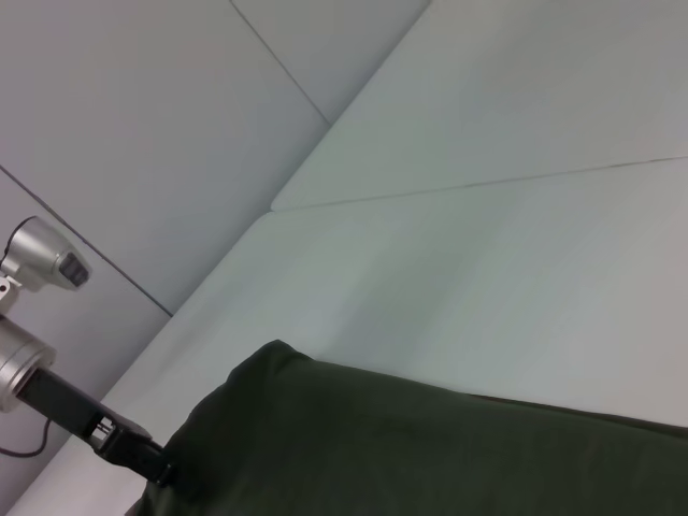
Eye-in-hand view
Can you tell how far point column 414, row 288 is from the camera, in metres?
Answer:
About 0.555 m
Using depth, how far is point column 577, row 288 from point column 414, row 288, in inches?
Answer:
About 6.2 in
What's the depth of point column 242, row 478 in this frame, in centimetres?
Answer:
About 48.7 cm
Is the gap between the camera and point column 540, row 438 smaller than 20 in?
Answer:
Yes
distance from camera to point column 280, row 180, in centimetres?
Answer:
About 100.2 cm
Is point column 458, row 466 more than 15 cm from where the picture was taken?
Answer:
Yes
